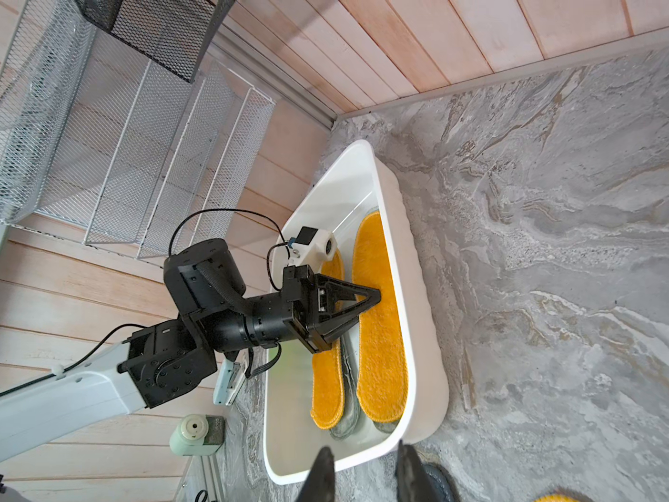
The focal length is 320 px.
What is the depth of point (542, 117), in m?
0.302
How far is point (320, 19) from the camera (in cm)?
45.6
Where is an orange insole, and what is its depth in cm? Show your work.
Location: (382, 354)
Endpoints: (374, 212), (384, 422)
Span in pixels = √((384 - 374)² + (422 - 212)²) = 210 px
Actual span ≈ 24.0 cm
Depth = focal length × actual span / span in pixels = 320 × 24.0 / 210 = 36.6 cm
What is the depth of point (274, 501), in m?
0.467
